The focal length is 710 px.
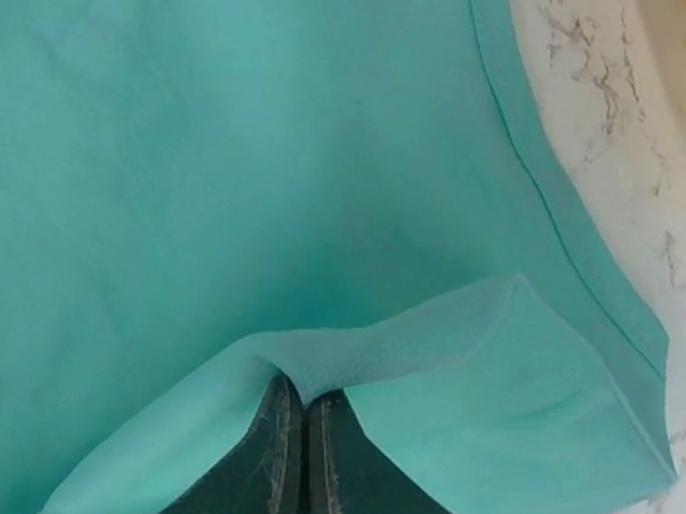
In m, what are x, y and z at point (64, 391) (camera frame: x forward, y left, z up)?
(0.256, 0.103, -0.050)

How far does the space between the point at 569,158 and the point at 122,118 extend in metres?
0.164

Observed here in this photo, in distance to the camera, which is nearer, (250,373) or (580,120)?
(250,373)

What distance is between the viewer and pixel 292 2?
0.258m

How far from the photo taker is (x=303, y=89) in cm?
25.9

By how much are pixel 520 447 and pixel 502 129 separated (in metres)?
0.114

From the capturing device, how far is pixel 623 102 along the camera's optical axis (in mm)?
268

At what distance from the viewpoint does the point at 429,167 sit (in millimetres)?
263

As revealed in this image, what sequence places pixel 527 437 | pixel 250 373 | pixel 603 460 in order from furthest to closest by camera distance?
pixel 603 460 → pixel 527 437 → pixel 250 373

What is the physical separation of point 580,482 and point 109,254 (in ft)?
0.618

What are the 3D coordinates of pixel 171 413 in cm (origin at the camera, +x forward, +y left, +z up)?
(16.6, 4.1, -3.8)

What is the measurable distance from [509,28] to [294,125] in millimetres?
86

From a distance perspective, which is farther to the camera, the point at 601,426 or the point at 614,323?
the point at 614,323

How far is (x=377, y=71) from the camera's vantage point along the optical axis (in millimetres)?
261

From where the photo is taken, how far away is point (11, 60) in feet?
0.823

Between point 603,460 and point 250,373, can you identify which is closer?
point 250,373

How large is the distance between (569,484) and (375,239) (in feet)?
0.365

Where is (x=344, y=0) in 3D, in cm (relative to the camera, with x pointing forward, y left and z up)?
(25.9, -0.1, 9.2)

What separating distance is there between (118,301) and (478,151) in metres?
0.143

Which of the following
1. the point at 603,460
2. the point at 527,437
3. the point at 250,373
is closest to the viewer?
the point at 250,373

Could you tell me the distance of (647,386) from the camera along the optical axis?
0.269 metres

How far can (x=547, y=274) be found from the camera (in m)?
0.267

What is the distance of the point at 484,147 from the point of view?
0.264 meters
